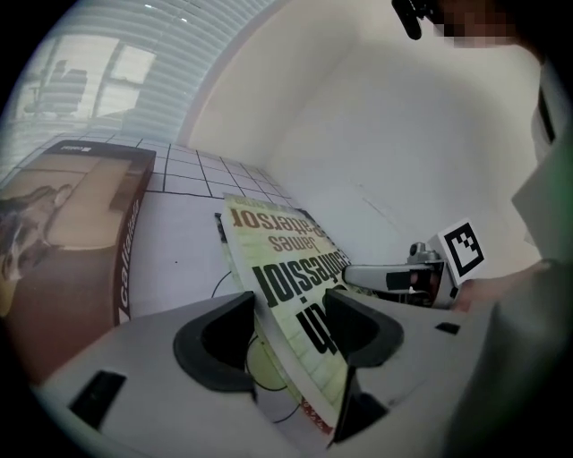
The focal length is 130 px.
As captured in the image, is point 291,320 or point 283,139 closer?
point 291,320

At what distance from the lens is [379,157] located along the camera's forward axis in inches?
10.28

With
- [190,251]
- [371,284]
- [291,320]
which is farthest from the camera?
[371,284]

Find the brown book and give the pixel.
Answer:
[72,215]

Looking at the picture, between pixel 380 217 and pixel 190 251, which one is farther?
pixel 380 217

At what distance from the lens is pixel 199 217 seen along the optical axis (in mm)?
143

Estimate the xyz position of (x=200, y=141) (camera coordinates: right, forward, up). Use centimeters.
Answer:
(-22.1, 27.6, 22.1)

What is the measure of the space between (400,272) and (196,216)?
239mm

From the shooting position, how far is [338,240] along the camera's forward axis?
0.326m

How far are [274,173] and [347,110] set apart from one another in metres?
0.301

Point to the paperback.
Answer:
(287, 260)

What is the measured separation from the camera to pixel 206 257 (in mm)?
116

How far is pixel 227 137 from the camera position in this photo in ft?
1.021

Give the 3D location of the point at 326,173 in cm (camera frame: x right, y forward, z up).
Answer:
(10.4, 34.2, 14.5)

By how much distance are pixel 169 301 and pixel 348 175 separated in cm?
38.1

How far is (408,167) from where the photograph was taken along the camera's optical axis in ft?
0.737

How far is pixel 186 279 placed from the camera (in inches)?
3.55

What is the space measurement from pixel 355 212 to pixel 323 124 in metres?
0.275

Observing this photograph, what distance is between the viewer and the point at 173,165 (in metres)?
0.179
